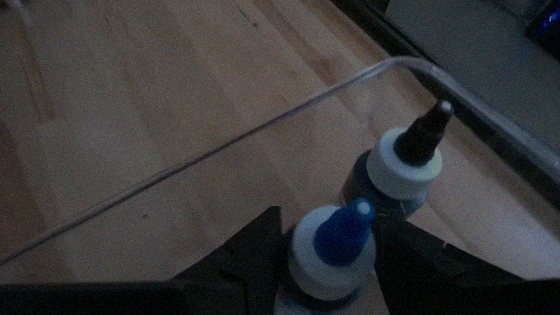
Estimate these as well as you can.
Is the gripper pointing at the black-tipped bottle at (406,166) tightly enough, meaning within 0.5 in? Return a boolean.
false
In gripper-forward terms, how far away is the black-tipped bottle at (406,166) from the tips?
0.4 in
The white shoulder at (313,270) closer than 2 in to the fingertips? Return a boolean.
true
